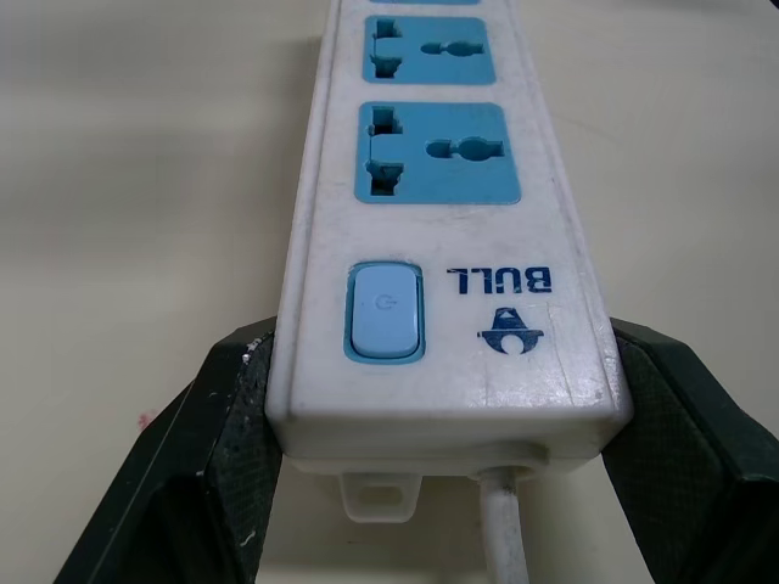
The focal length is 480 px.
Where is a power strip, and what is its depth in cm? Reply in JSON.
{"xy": [447, 347], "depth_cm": 7.7}
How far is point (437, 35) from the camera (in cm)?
12.9
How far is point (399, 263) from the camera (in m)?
0.086
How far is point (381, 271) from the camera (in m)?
0.084
